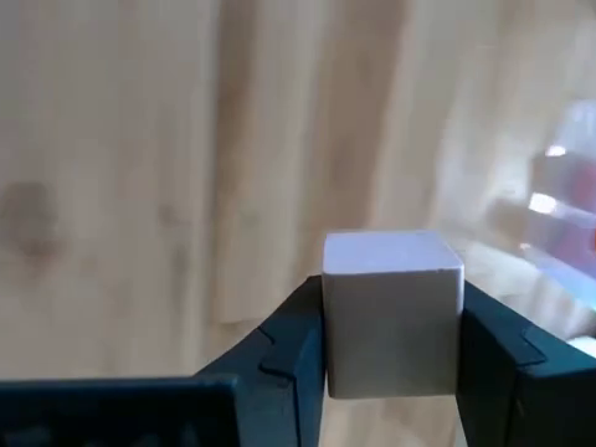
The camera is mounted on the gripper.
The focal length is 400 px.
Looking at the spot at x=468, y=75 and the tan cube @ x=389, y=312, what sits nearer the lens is the tan cube @ x=389, y=312.
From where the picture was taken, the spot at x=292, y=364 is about 64 millimetres away.
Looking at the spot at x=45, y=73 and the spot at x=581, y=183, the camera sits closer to the spot at x=45, y=73.
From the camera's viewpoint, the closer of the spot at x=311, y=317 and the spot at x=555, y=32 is the spot at x=311, y=317.
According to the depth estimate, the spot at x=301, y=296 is 93 millimetres from the camera.
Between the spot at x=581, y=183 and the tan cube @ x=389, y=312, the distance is 237 millimetres.
